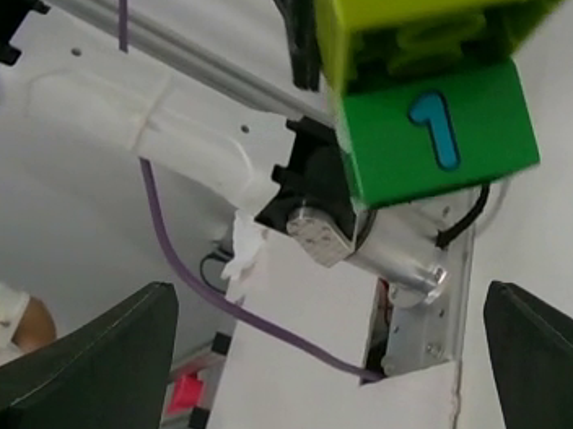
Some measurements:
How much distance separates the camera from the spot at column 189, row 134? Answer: 442 millimeters
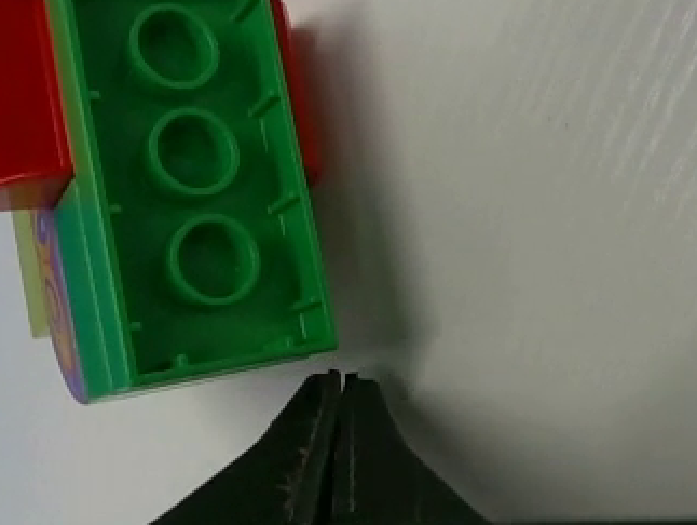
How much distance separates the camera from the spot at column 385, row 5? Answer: 148 millimeters
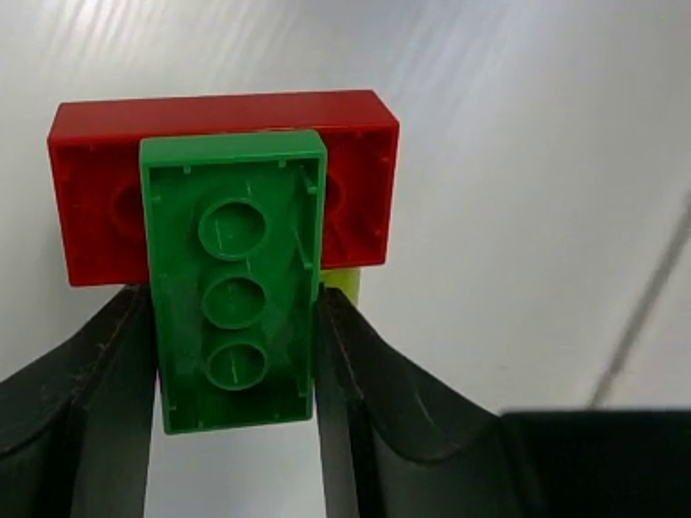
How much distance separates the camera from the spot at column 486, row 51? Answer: 222 millimeters
